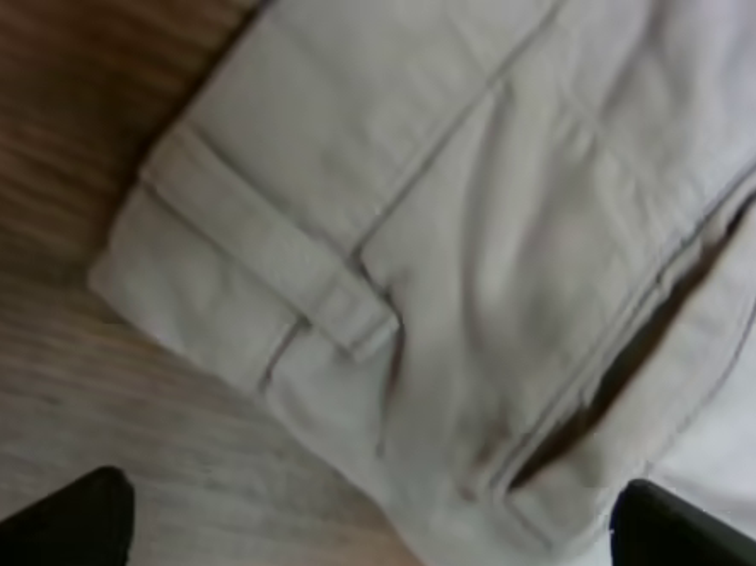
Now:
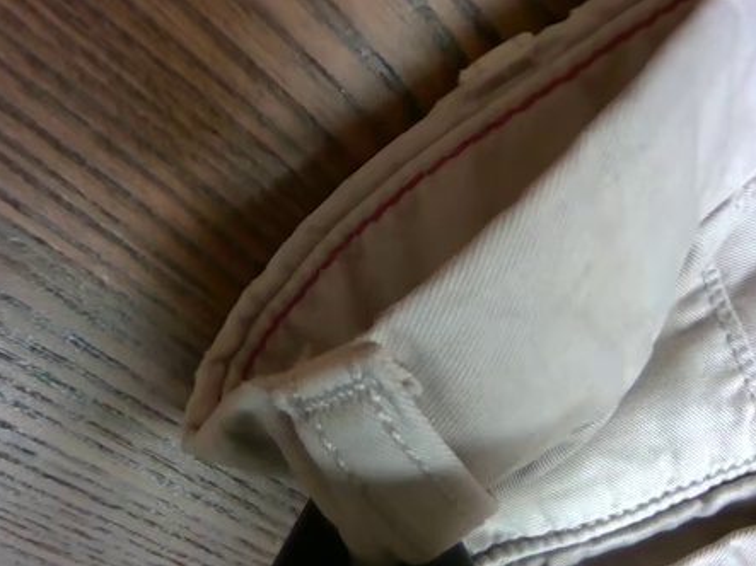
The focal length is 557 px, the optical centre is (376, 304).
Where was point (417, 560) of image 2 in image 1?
on the gripper
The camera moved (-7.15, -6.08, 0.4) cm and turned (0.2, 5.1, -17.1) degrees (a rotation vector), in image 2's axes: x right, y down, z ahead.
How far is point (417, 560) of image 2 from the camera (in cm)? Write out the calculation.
In image 1: it moves with the camera, so can't triangulate
Depth: about 6.4 cm
